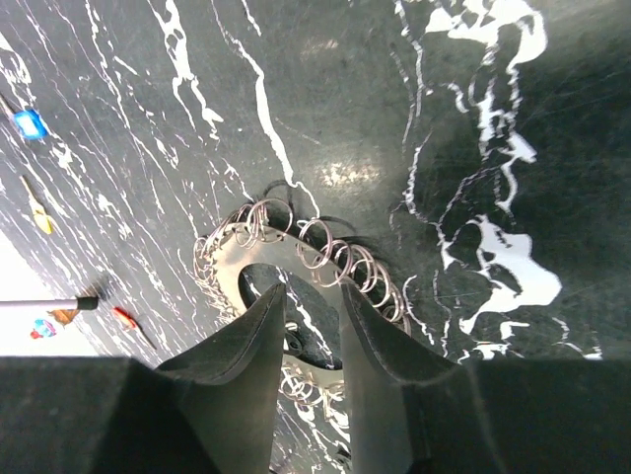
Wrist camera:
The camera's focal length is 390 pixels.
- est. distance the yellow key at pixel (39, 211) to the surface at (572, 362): 21.6 inches
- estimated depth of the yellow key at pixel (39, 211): 17.8 inches
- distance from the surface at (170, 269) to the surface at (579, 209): 11.4 inches
